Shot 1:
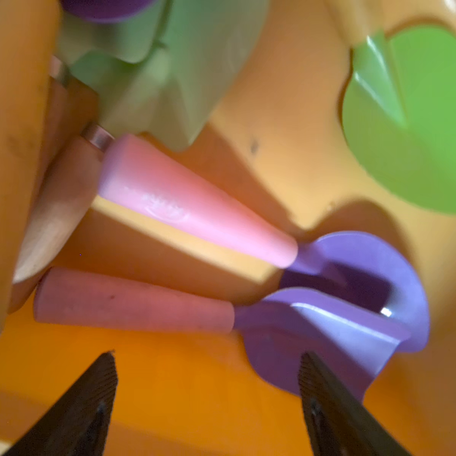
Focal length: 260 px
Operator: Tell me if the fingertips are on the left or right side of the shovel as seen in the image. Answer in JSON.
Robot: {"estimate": "left"}
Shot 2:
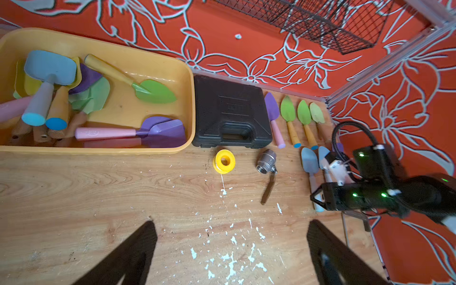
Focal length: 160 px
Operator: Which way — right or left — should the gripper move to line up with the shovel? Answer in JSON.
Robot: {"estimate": "left"}
